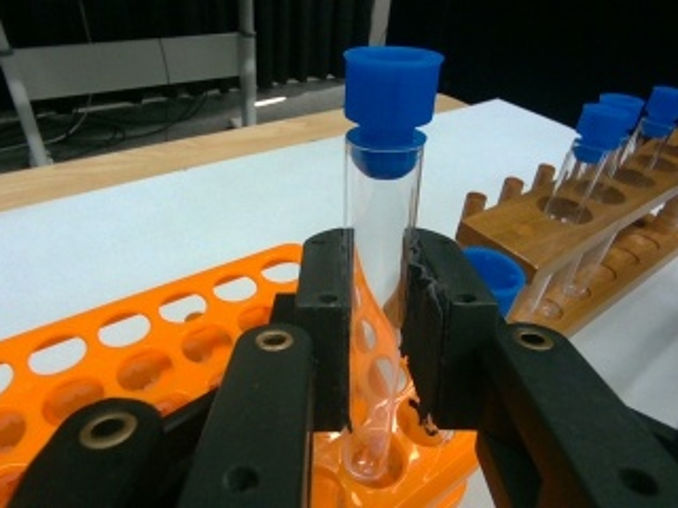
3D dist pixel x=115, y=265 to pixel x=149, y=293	10.2 centimetres
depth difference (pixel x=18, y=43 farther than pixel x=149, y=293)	135.3 centimetres
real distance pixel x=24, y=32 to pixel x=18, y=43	4.4 centimetres
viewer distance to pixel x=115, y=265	26.6 centimetres
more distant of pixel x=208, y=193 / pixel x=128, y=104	pixel x=128, y=104
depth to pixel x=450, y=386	7.3 centimetres
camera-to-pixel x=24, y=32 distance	152.2 centimetres
